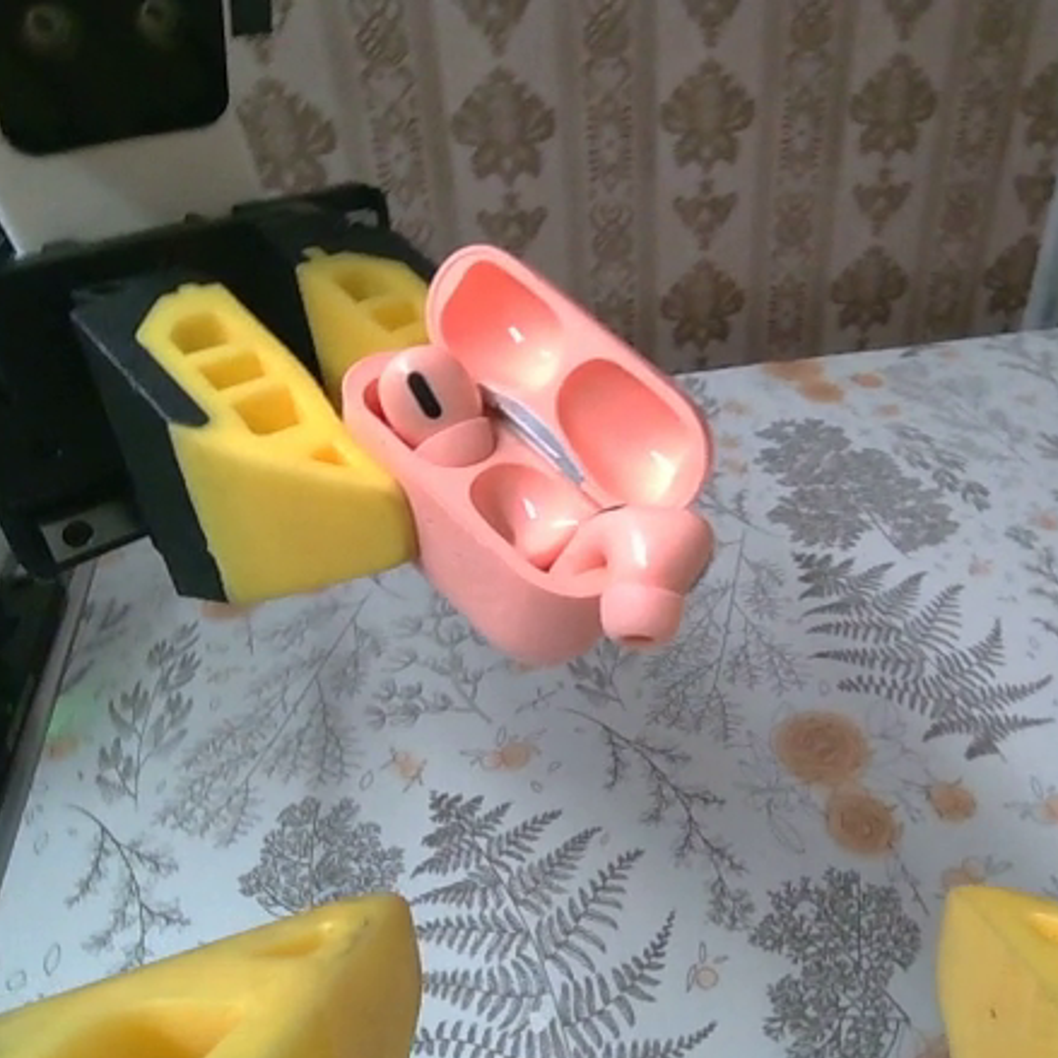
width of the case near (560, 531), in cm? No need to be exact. approximately 6 cm
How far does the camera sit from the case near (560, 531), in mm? approximately 151 mm
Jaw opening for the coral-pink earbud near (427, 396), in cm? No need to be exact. approximately 2 cm
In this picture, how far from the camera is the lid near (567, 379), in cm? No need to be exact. approximately 15 cm
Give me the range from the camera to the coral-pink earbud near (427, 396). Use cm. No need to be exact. approximately 15 cm
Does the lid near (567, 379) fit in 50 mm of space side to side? yes
